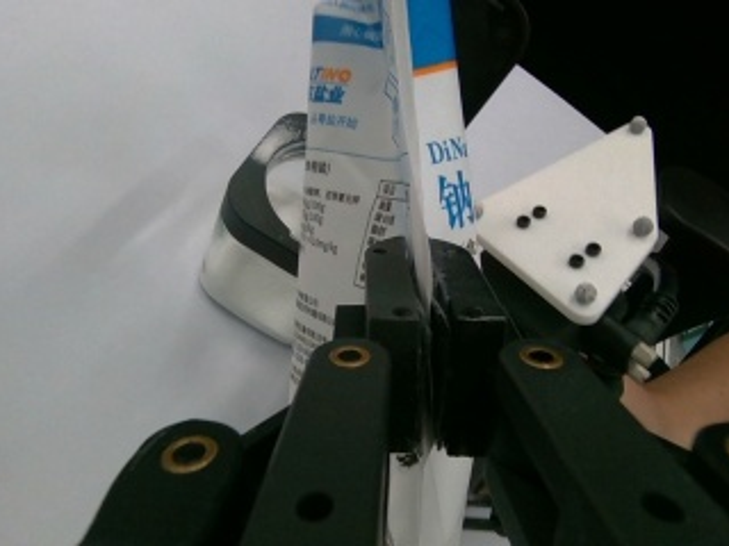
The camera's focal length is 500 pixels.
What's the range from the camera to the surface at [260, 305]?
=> 238 millimetres
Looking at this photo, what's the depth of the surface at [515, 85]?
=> 483 millimetres
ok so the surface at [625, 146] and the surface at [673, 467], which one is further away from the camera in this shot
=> the surface at [625, 146]
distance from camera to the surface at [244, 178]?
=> 197 millimetres
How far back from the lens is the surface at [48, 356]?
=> 212 millimetres
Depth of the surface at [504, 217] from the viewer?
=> 160 millimetres
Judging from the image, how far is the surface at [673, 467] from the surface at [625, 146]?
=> 146 millimetres
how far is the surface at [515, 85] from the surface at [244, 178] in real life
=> 377 millimetres
